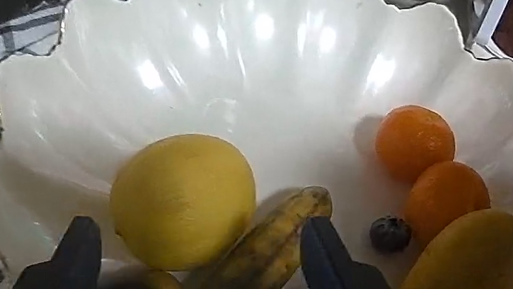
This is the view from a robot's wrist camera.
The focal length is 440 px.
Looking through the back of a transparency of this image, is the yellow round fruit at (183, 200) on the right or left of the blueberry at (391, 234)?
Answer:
Right.
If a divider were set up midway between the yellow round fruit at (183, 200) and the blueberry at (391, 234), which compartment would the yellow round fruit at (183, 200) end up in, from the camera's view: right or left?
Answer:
Left.
